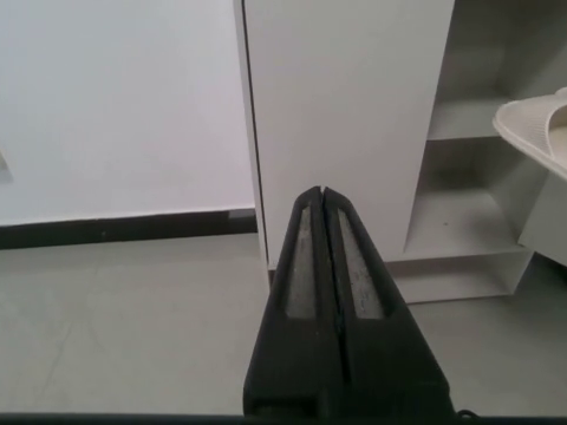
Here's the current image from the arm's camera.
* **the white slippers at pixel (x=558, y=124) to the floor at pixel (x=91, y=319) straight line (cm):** 75.3
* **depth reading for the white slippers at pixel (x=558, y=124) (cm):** 35.4
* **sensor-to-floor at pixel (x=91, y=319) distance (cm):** 70.0
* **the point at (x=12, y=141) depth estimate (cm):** 70.1
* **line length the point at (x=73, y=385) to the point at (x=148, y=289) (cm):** 19.7
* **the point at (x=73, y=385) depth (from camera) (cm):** 61.2
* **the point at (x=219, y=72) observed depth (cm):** 65.1
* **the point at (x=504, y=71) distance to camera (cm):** 65.5
